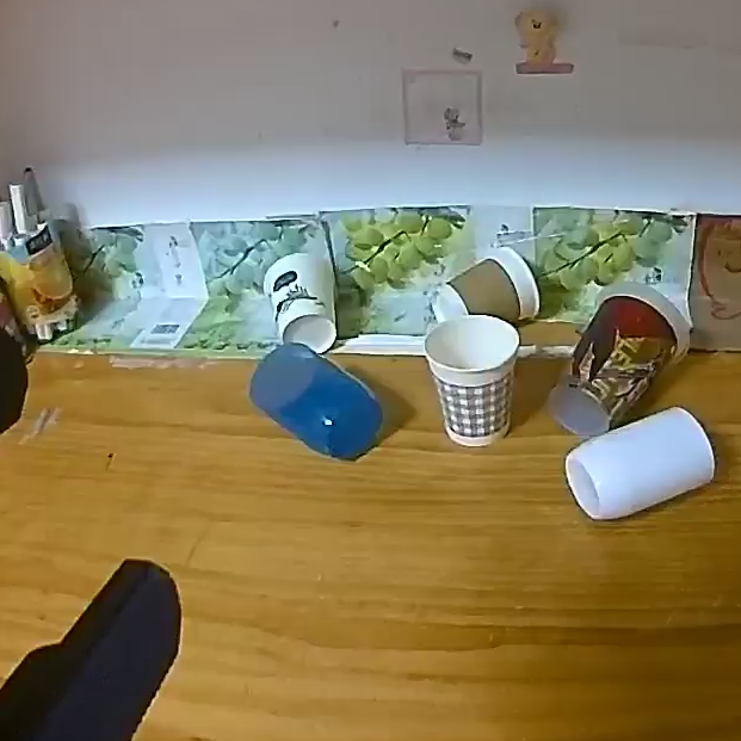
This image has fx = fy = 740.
> With left and right reversed by mistake, which of the white cup at pixel column 296, row 281 or the printed cup at pixel column 475, row 350 would be picked as 'the one on the left'?
Options: the white cup | the printed cup
the printed cup
> If a gripper meant to grasp the leftmost of the printed cup at pixel column 475, row 350 or the white cup at pixel column 296, row 281 in the image slipped onto the other one, which did it end up grasping?
Options: the white cup | the printed cup
the printed cup
